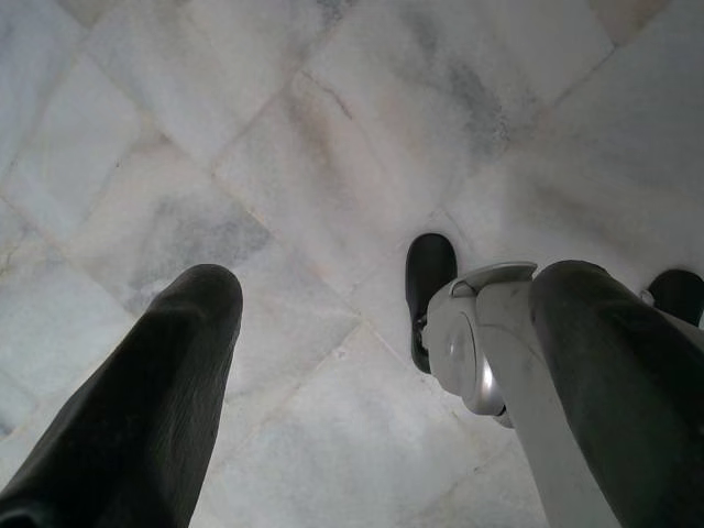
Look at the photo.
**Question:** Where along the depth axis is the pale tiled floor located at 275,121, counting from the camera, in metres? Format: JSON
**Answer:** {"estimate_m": 0.584}

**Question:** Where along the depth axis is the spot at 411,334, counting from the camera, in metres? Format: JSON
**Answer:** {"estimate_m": 0.600}

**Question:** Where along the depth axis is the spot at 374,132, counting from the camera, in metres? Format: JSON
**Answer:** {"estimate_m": 0.574}

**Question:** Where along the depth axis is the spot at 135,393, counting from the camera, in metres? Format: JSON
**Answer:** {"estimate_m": 0.060}

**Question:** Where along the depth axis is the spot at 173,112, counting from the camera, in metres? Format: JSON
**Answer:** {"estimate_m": 0.594}

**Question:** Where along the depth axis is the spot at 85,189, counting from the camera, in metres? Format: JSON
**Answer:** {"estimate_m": 0.619}

